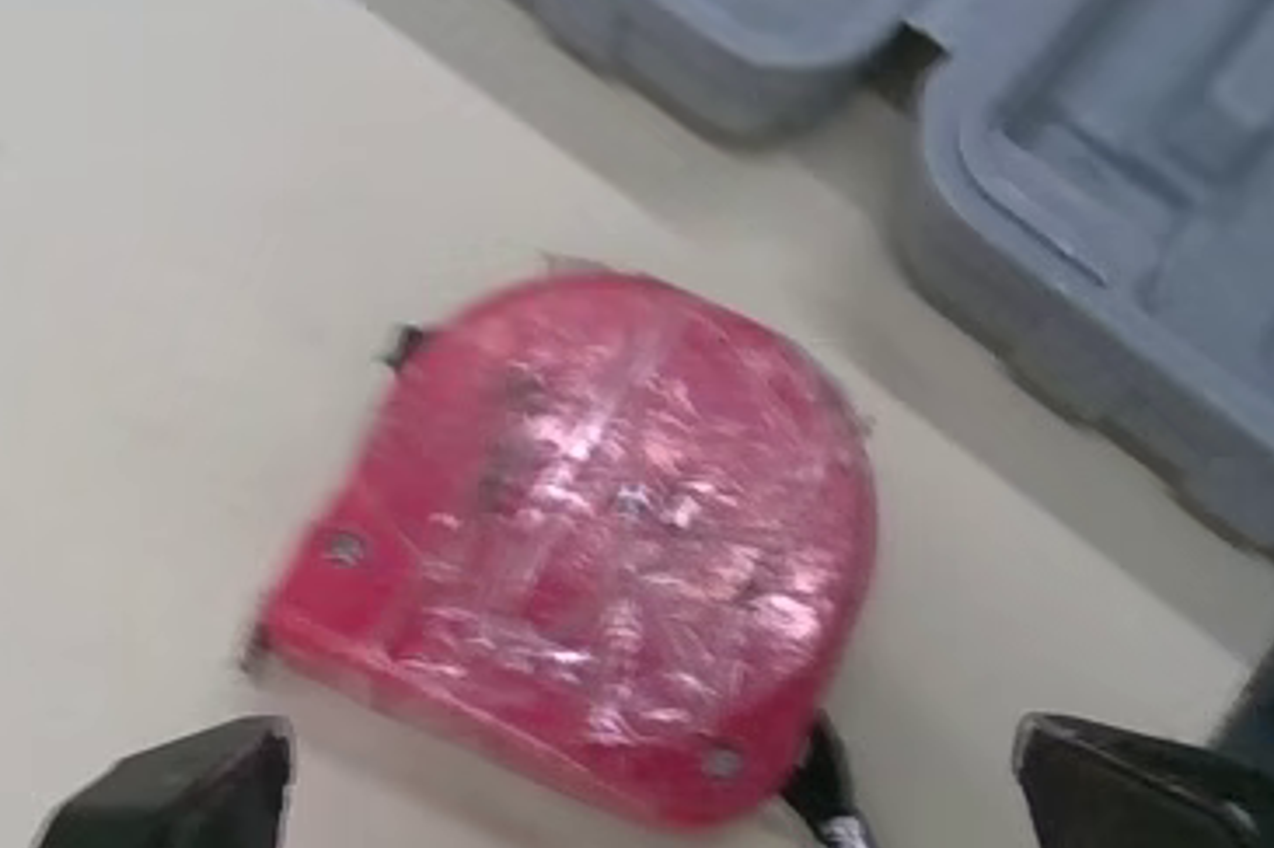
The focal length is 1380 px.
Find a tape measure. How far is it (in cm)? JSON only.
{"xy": [591, 535], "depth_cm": 14.4}
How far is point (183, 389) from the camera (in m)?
0.162
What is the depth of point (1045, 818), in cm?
10.4
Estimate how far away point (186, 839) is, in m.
0.076
